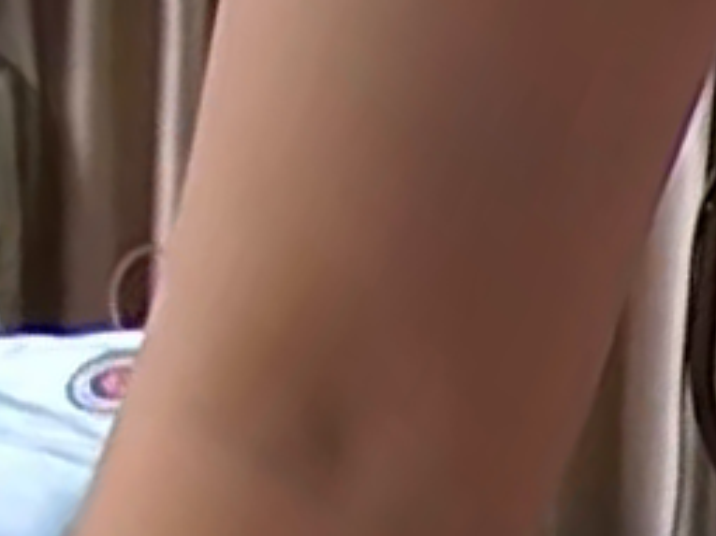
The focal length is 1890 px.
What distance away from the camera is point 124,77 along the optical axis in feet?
5.318

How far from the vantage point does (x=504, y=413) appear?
306 millimetres

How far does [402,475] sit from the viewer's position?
0.308 meters

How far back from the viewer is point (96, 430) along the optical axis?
947 mm

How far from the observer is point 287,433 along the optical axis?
30.7 centimetres

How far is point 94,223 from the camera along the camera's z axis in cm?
163.4

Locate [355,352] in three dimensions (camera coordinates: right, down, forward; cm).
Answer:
(0.0, 1.3, 30.3)

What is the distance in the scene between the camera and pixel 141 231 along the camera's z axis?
5.477 ft

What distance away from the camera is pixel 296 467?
308 mm

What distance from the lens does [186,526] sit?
0.311 m

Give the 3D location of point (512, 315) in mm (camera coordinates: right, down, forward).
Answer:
(24, 8, 298)
